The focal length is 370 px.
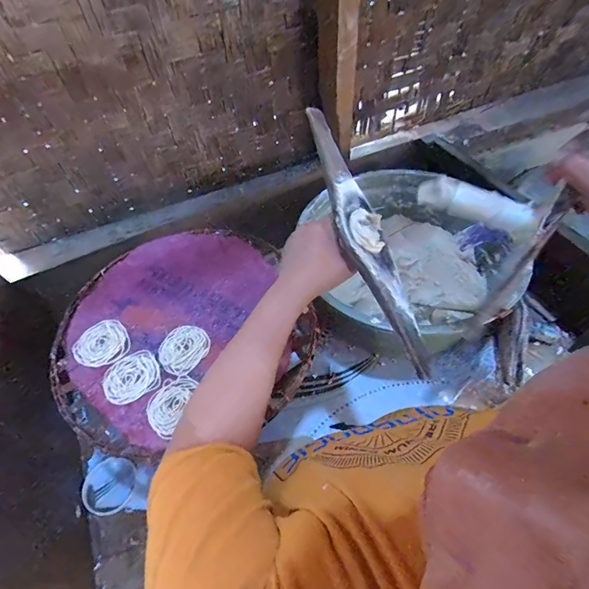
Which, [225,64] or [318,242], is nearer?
[318,242]

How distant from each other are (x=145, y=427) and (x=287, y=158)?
70.7 centimetres

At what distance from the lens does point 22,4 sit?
535 millimetres

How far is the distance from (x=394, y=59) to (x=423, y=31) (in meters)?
0.078

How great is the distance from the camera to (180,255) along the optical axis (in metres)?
0.638

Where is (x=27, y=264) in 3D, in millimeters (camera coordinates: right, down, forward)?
(-601, -67, 829)

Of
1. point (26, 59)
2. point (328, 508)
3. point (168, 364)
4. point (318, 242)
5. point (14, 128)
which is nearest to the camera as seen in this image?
point (328, 508)

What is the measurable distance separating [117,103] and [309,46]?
1.255 ft

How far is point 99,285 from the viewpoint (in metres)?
0.618

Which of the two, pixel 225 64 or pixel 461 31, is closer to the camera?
pixel 225 64

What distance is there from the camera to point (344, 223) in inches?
14.57

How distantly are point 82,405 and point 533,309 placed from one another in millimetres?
822

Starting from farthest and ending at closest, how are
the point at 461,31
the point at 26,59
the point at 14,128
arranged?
1. the point at 461,31
2. the point at 14,128
3. the point at 26,59

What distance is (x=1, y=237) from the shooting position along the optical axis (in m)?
0.828

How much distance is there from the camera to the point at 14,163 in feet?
2.329

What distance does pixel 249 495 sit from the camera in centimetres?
27.7

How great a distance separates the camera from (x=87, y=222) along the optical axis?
2.828 feet

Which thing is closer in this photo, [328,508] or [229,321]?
[328,508]

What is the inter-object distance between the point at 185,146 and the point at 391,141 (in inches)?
23.05

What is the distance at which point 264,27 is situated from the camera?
0.695m

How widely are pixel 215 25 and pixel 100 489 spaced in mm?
830

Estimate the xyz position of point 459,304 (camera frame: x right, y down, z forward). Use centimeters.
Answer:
(32.3, 1.9, 72.1)

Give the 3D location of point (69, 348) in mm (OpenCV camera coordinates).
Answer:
(-333, 80, 546)
